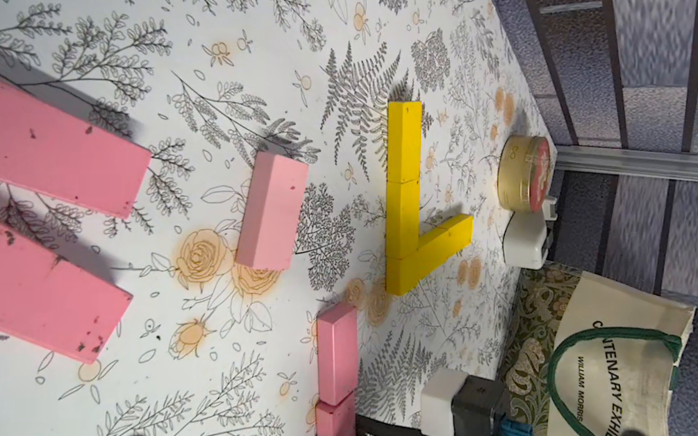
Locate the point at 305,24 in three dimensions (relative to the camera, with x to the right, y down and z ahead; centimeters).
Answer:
(-2.5, -10.9, 27.7)

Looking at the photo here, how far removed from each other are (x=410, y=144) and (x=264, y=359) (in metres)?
0.183

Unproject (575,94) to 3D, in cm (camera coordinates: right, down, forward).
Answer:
(35.4, -18.1, 70.0)

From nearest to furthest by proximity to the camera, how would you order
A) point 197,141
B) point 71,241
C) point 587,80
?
point 71,241 < point 197,141 < point 587,80

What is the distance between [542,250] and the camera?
0.622 metres

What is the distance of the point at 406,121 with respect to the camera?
360 millimetres

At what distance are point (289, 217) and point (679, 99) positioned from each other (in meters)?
0.640

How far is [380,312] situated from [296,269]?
0.122m

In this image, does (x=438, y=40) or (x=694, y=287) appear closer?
(x=438, y=40)

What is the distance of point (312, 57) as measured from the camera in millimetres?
287

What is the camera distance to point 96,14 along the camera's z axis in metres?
0.186

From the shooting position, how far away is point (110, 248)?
20.7 centimetres

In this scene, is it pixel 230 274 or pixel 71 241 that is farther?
pixel 230 274

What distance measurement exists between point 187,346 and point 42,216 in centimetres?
9.5

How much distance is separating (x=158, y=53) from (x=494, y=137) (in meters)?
0.441

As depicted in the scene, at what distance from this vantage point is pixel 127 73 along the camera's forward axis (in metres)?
0.199

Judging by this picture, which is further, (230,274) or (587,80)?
(587,80)

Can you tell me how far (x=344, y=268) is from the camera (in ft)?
1.138

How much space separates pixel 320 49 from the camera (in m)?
0.291

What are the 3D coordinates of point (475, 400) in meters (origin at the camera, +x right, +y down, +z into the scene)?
(0.069, 0.092, 0.256)

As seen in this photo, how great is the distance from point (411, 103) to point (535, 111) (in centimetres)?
40.0

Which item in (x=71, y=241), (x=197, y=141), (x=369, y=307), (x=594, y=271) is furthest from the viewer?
(x=594, y=271)

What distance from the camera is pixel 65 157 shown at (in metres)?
0.173
